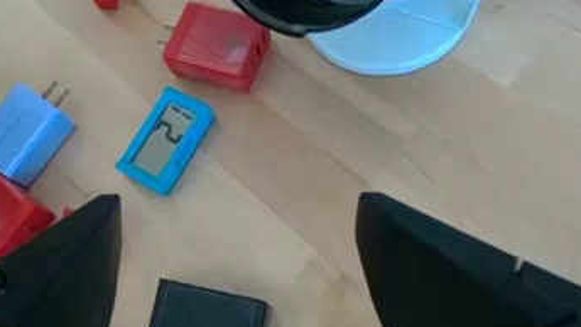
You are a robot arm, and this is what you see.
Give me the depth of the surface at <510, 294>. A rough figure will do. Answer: 72 mm
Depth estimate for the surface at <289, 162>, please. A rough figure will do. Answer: 337 mm
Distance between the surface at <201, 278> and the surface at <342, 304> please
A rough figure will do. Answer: 79 mm
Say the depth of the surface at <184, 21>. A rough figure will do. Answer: 348 mm
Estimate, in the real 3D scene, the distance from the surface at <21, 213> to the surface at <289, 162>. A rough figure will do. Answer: 169 mm
